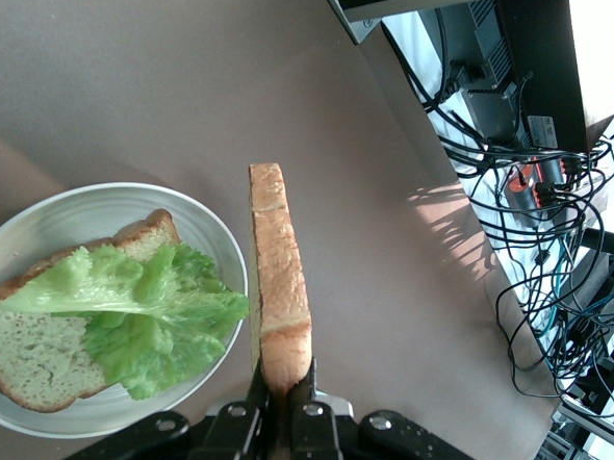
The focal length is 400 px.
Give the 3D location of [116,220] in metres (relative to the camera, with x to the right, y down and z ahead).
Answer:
(-0.140, -0.007, 0.296)

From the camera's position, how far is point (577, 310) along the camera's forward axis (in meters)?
0.892

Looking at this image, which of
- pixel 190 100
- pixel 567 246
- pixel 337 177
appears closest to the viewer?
pixel 190 100

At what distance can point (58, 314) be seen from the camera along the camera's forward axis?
0.275m

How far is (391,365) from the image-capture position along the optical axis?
0.573 m

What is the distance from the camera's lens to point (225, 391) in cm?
41.1

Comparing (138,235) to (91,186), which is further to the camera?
(138,235)

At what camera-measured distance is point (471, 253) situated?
61.4cm

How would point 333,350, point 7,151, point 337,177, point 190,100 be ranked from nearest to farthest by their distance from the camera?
point 7,151 < point 190,100 < point 337,177 < point 333,350

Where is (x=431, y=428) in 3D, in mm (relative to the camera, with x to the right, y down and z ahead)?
(217, 346, 700)

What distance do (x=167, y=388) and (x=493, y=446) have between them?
2.838ft

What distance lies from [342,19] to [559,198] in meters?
0.500

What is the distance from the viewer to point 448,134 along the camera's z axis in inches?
19.79

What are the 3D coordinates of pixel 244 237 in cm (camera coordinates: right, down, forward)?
(-5.8, 0.7, 37.4)

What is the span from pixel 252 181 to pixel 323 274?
10.44 inches

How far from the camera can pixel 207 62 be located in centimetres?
31.0

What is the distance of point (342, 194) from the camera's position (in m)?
0.428

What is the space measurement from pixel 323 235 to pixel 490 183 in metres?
0.317

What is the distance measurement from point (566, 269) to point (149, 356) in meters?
0.806

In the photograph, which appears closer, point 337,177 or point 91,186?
point 91,186

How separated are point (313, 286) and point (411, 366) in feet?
0.864

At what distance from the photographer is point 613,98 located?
483mm

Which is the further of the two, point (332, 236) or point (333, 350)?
point (333, 350)
